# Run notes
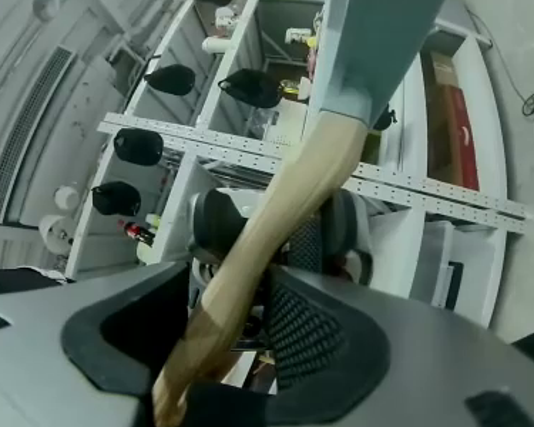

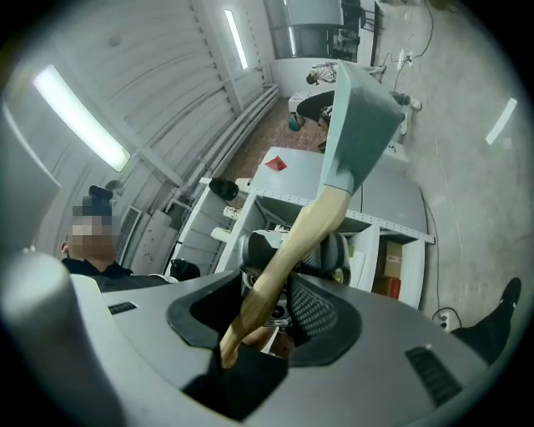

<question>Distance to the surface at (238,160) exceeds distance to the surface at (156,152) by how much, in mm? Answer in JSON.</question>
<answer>{"result_mm": 863}</answer>
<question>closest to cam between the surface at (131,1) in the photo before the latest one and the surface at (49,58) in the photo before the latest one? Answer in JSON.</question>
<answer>{"result": "surface at (49,58) in the photo before the latest one"}</answer>
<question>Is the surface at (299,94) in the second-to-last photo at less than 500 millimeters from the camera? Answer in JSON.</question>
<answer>{"result": false}</answer>
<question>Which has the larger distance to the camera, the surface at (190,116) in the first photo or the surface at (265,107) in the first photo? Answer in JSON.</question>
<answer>{"result": "surface at (190,116) in the first photo"}</answer>
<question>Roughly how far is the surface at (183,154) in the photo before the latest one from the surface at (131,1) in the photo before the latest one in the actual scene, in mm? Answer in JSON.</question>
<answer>{"result_mm": 2207}</answer>
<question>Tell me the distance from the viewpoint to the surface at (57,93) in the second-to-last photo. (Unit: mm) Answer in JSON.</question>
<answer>{"result_mm": 914}</answer>
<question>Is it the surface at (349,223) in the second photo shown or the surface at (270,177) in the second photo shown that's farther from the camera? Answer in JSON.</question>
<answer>{"result": "surface at (270,177) in the second photo shown"}</answer>
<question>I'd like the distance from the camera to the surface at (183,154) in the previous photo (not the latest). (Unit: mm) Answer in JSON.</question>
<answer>{"result_mm": 846}</answer>
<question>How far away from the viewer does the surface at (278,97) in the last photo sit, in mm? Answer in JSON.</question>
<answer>{"result_mm": 3227}</answer>
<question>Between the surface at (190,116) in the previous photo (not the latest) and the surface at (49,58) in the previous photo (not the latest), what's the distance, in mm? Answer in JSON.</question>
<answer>{"result_mm": 1170}</answer>
